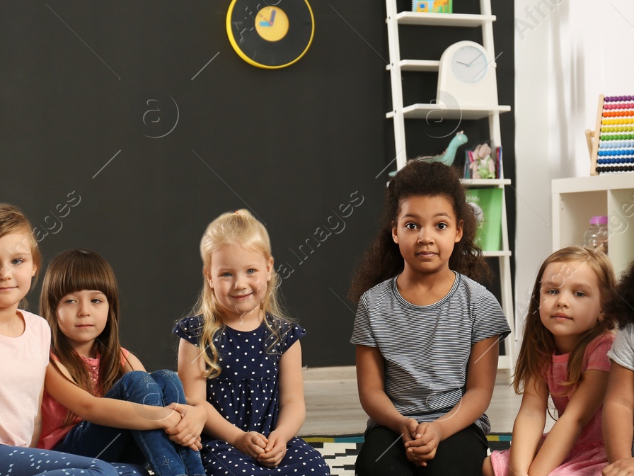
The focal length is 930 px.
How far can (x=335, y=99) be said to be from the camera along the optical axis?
3415 millimetres

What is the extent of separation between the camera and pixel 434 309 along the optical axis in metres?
1.69

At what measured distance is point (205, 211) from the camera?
130 inches

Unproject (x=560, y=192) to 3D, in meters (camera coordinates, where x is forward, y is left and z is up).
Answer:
(3.14, -0.81, 0.15)

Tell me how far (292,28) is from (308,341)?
1.12m

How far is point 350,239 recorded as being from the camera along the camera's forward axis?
342 cm

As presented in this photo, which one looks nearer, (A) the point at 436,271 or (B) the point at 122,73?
(A) the point at 436,271

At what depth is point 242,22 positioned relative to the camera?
3311 millimetres

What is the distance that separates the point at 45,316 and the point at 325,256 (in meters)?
1.76

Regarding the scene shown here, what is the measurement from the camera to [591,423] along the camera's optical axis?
64.3 inches

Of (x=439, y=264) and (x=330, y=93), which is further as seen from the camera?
(x=330, y=93)

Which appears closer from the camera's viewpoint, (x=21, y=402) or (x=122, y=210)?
(x=21, y=402)

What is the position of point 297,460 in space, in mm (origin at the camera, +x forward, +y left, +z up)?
(1640, 35, -393)

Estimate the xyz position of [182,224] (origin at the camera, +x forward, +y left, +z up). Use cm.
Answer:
(327, 47, 5)

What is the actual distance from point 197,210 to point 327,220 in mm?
479

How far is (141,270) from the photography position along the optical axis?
10.6ft

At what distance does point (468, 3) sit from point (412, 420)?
2371 mm

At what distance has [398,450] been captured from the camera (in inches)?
62.7

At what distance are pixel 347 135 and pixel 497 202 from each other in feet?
1.96

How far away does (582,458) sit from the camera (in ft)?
5.17

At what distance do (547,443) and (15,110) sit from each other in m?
2.23
